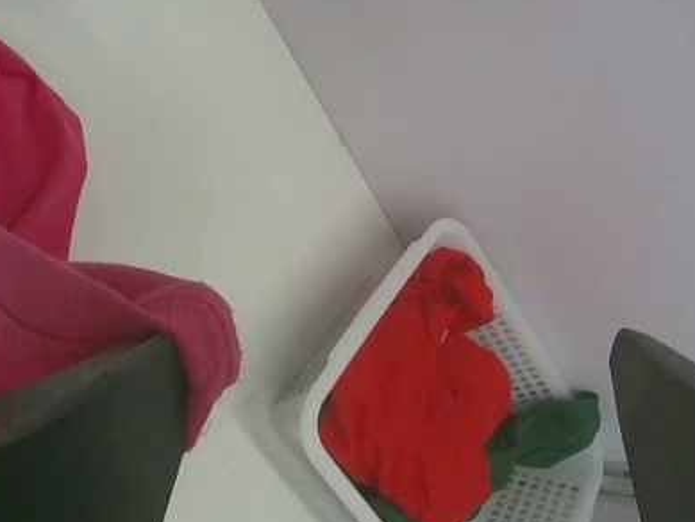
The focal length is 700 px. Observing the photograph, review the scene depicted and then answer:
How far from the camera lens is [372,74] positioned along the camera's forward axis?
571 mm

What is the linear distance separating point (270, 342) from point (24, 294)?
43.7 centimetres

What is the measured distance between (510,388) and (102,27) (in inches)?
17.21

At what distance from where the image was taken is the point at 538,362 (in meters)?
0.617

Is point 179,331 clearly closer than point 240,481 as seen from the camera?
Yes

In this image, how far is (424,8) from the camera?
508mm

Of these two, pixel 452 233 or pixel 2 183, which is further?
pixel 452 233

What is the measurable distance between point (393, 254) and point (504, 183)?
5.75 inches

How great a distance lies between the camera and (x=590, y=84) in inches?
18.58

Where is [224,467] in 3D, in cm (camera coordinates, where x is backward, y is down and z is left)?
(-54.0, 15.7, 9.4)

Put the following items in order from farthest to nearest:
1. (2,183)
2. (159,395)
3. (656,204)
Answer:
(656,204) → (2,183) → (159,395)

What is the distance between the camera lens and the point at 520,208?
22.28 inches

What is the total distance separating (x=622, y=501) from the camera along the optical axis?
61.8cm

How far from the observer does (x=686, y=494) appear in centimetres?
10.2

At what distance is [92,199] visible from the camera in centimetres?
48.3

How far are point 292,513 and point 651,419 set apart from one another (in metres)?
0.505

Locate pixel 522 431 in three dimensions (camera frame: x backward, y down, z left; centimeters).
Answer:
(-61.0, 14.8, -15.2)

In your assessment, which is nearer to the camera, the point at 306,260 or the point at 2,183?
the point at 2,183

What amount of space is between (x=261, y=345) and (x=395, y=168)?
19.5cm

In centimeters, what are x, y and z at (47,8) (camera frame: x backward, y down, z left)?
(-48.1, -17.8, 21.2)

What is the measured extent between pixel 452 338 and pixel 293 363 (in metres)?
0.135

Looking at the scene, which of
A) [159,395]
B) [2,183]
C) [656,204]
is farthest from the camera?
[656,204]

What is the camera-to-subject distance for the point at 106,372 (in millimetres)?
104
